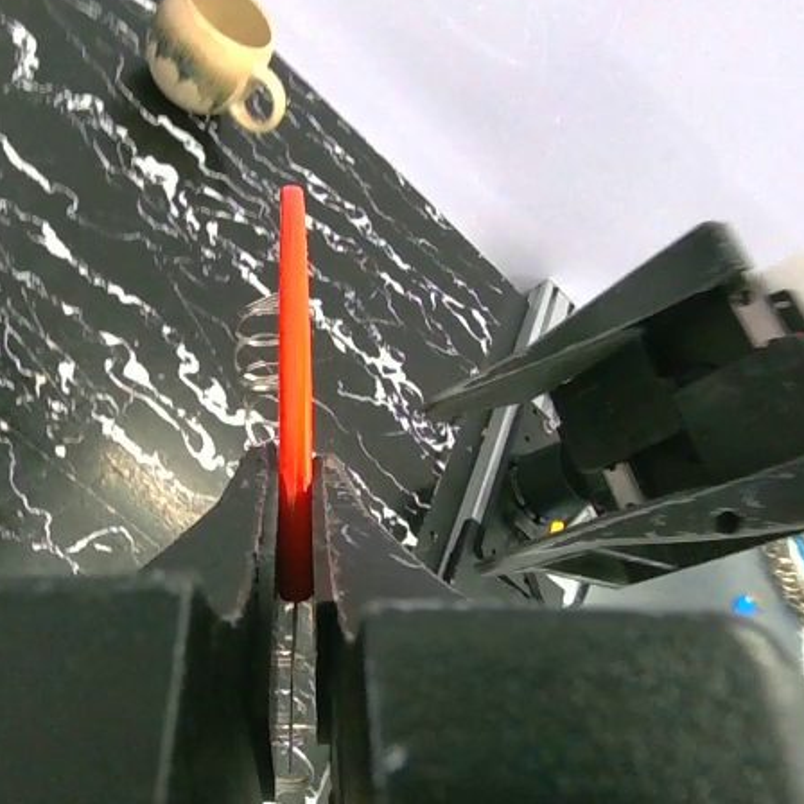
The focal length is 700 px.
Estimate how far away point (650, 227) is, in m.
0.776
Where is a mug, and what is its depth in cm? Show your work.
Location: (210, 33)
Edges: (152, 26), (268, 64)
Size in the image = √((268 - 152)² + (64 - 26)²) = 122 px
Actual size ≈ 9.9 cm
Distance from the camera = focal length · actual size / size in the image = 700 · 9.9 / 122 = 56.8 cm
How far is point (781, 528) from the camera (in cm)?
22.0
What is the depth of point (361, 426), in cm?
58.5
